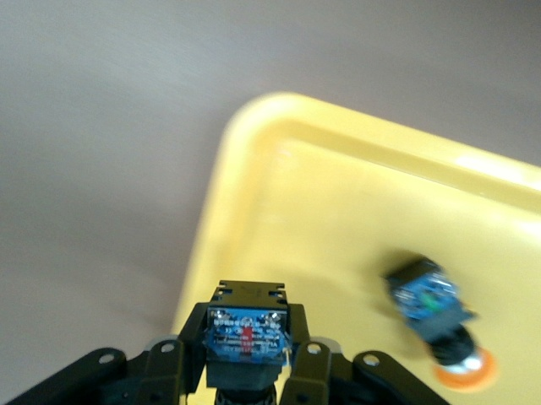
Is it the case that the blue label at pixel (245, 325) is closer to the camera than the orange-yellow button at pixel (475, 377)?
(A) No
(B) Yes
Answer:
B
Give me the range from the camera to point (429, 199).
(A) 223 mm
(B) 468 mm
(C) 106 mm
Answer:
A
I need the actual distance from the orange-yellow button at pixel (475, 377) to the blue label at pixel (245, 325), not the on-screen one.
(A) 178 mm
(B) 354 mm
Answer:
A
